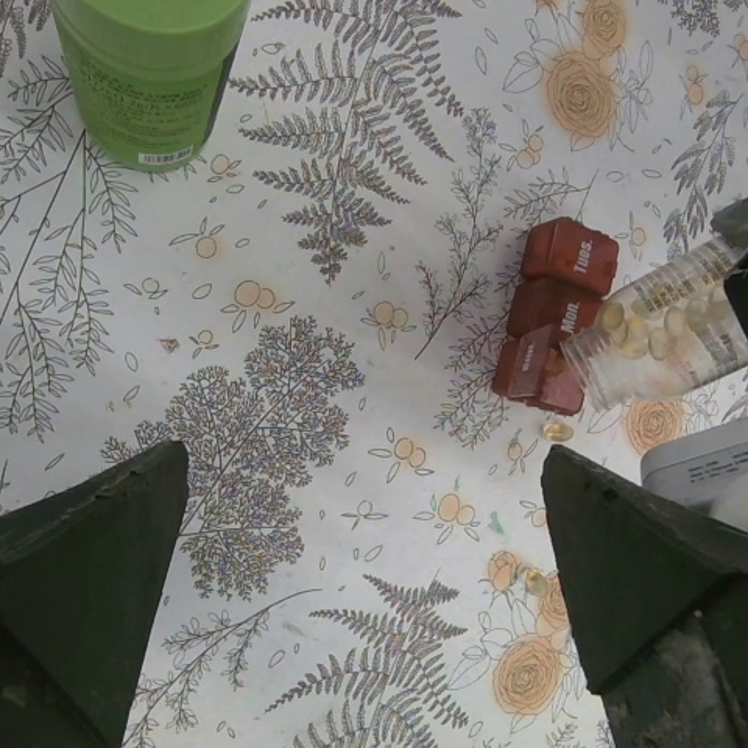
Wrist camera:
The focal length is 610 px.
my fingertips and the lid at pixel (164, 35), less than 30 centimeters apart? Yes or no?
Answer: yes
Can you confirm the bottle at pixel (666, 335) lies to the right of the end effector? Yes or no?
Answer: yes
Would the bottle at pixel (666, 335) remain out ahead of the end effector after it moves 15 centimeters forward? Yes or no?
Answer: no
